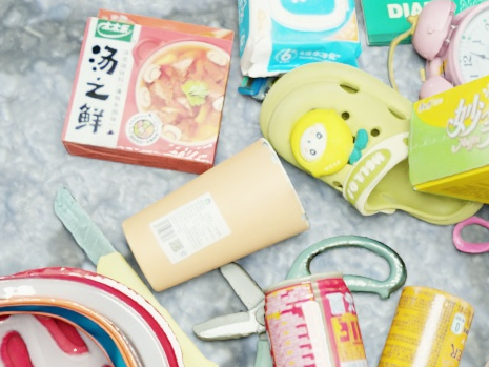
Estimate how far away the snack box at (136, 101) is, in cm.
75.1
